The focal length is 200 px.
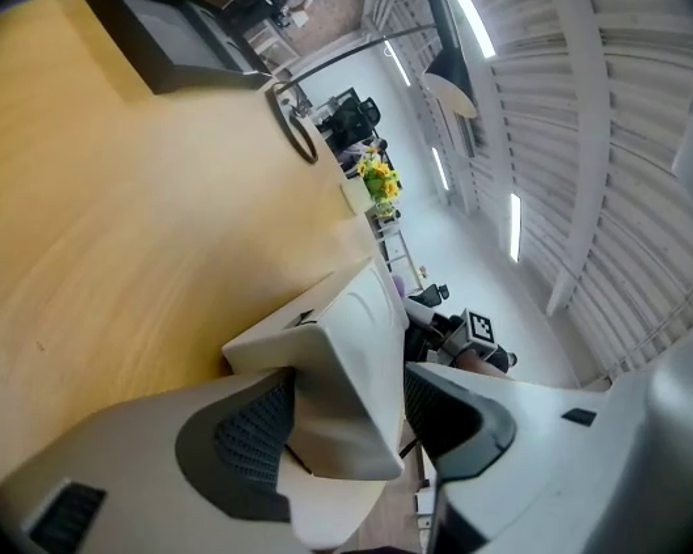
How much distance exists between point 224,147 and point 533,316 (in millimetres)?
4112

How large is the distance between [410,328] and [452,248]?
459.9cm

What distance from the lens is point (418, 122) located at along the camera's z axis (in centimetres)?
395.6

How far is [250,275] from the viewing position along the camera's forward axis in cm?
17.1

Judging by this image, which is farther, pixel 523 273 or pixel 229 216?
pixel 523 273

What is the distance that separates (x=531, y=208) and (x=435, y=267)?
7.343ft

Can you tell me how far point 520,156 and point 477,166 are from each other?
5.016 feet

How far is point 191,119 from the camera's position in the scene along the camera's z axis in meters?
0.142

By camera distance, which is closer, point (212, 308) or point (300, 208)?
point (212, 308)

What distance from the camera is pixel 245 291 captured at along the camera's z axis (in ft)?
0.524

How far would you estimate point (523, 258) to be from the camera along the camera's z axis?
122.41 inches

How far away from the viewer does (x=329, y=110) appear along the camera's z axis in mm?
1964

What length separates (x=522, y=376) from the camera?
2.176 meters

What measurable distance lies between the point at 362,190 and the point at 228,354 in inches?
23.46

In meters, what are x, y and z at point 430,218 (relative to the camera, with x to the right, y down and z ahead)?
(2.320, -1.621, 5.064)

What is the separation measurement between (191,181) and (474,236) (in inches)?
200.89

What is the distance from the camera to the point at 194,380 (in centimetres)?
9.7

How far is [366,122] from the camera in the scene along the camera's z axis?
1628 millimetres

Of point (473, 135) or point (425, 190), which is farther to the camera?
point (425, 190)

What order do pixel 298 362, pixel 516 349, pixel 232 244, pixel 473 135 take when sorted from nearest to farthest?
1. pixel 298 362
2. pixel 232 244
3. pixel 516 349
4. pixel 473 135

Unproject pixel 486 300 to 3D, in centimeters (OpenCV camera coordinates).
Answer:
(253.8, 46.2, 314.1)

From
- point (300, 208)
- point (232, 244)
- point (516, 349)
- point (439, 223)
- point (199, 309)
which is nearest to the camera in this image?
point (199, 309)

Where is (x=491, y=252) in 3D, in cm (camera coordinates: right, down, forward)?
(309.6, -49.6, 361.5)
